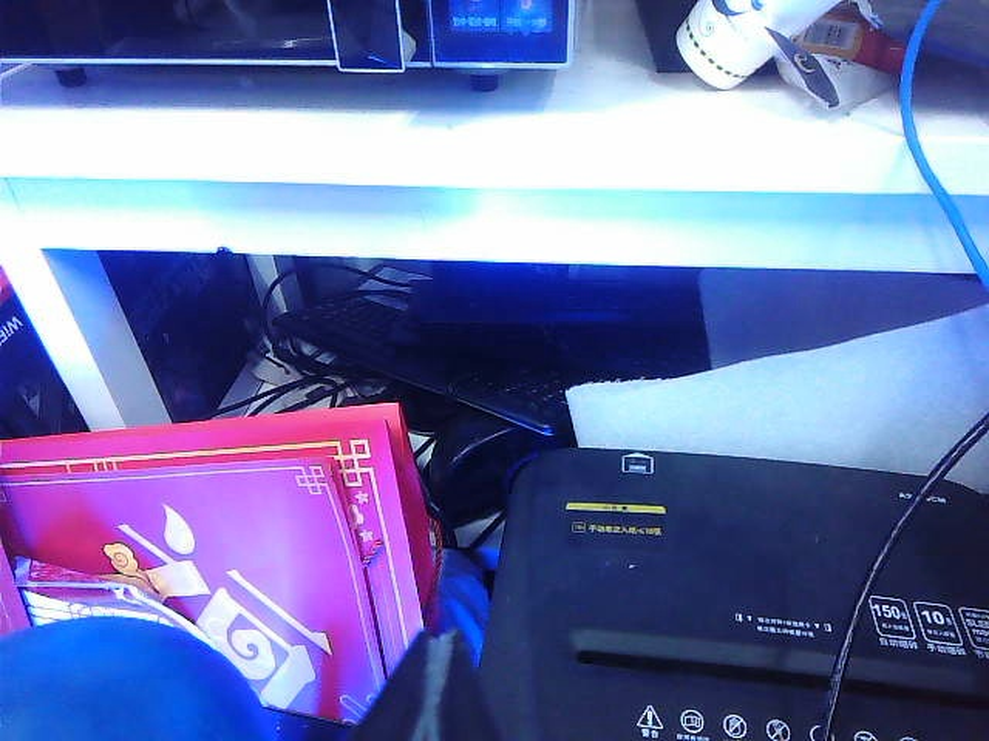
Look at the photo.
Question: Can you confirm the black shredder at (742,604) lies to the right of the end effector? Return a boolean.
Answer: true

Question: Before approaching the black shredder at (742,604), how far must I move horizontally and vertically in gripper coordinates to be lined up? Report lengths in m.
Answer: 0.142 meters right / 0.247 meters down

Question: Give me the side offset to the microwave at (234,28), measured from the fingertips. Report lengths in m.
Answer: 0.162 meters left

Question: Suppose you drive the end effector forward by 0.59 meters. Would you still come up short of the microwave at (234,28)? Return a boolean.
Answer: false

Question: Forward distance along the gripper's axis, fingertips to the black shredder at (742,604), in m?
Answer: around 0.216 meters

